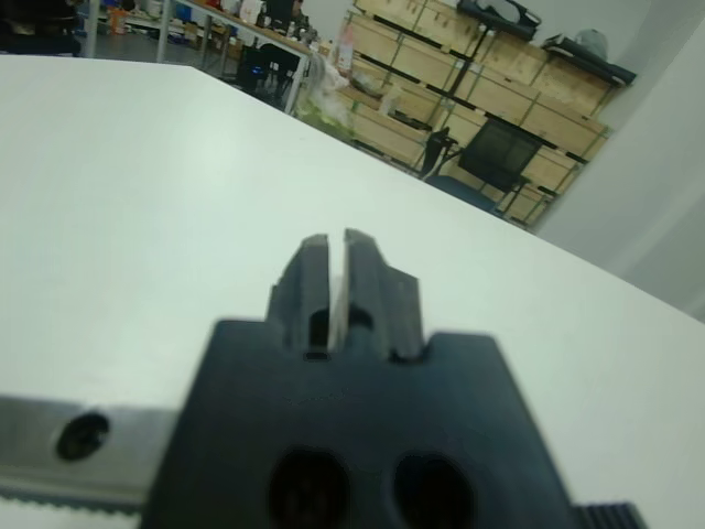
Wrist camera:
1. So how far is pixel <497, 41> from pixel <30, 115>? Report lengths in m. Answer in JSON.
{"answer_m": 2.79}
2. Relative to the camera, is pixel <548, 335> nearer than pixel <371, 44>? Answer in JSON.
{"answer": true}
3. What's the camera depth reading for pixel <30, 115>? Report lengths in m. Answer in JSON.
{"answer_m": 0.29}
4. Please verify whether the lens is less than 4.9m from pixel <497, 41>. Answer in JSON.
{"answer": true}
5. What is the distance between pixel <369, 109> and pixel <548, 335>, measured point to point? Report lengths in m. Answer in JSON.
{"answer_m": 2.48}
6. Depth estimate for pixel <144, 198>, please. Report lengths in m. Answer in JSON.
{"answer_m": 0.25}
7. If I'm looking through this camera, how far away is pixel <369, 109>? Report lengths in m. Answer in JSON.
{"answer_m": 2.44}
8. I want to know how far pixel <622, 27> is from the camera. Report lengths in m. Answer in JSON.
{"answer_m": 2.11}
